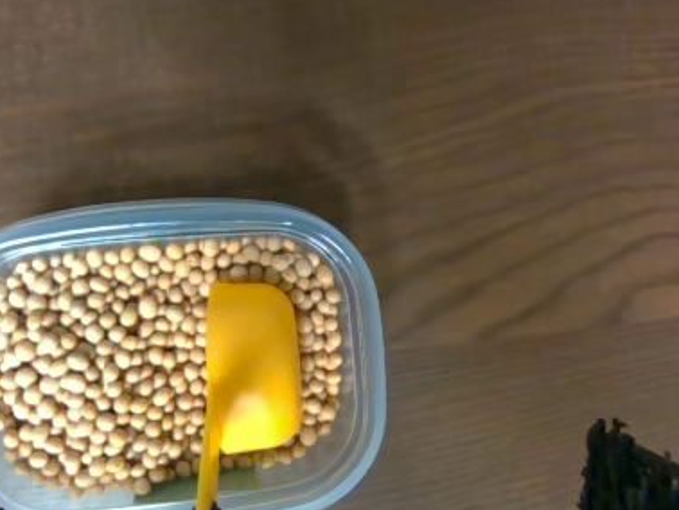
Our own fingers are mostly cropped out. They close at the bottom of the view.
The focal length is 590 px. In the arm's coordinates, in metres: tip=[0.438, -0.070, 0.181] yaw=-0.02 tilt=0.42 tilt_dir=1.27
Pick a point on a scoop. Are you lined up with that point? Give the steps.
Scoop: pixel (250, 320)
Going straight down, the gripper lands at: (232, 383)
Gap right in the picture ≈ 0.007 m
Gap up in the picture ≈ 0.022 m
Picture right, in the arm's axes = (cos(yaw), sin(yaw)) = (cos(-0.02), sin(-0.02)) = (1.000, -0.020)
Picture up, in the arm's axes = (-sin(yaw), cos(yaw)) = (0.020, 1.000)
Move = gap right · picture right + gap up · picture up = 0.007 · (1.000, -0.020) + 0.022 · (0.020, 1.000) = (0.007, 0.022) m
New position = tip + move = (0.438, -0.070) + (0.007, 0.022) = (0.445, -0.048) m
Length of the move = √(0.007² + 0.022²) = 0.023 m
Lined up (within 0.02 m)? 0.023 ≥ 0.02, so no
